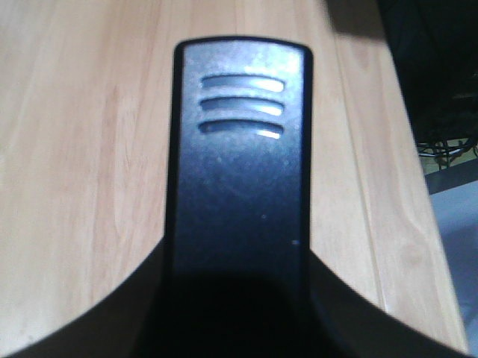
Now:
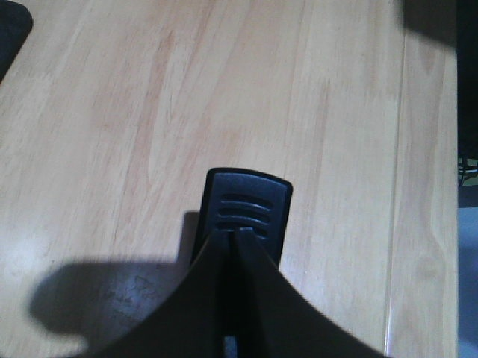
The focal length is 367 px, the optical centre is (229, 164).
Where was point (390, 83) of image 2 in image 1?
[332, 88]
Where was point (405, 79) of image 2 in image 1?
[346, 81]
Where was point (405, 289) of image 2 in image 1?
[396, 282]
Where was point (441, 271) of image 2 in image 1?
[426, 254]
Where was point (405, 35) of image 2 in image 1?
[335, 39]
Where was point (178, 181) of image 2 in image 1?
[146, 226]
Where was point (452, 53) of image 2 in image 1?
[384, 47]
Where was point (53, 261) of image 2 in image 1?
[31, 337]
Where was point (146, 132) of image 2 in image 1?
[107, 185]
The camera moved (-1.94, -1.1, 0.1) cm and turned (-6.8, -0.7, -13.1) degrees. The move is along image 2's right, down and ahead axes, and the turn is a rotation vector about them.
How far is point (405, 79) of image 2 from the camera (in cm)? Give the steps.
In image 1: (346, 81)
Lens distortion: small
With the camera's turn undone = (346, 81) rotated by (6.8, 0.7, 13.1) degrees = (376, 64)
Parallax in x = 376 - 405 = -29 px
Pixels from centre = 376 - 229 = 147 px
Depth = (focal length * move right - pixels from centre * move ahead) / parallax = (367 * (-1.94) - 147 * 0.1) / (-29) = (-711.98 - 14.7) / (-29) = -726.68 / (-29) = 25.1 cm
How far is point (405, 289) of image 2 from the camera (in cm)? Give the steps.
In image 1: (396, 282)
Lens distortion: small
With the camera's turn undone = (396, 282) rotated by (6.8, 0.7, 13.1) degrees = (370, 270)
Parallax in x = 370 - 405 = -35 px
Pixels from centre = 370 - 229 = 141 px
Depth = (focal length * move right - pixels from centre * move ahead) / parallax = (367 * (-1.94) - 141 * 0.1) / (-35) = (-711.98 - 14.1) / (-35) = -726.08 / (-35) = 20.7 cm
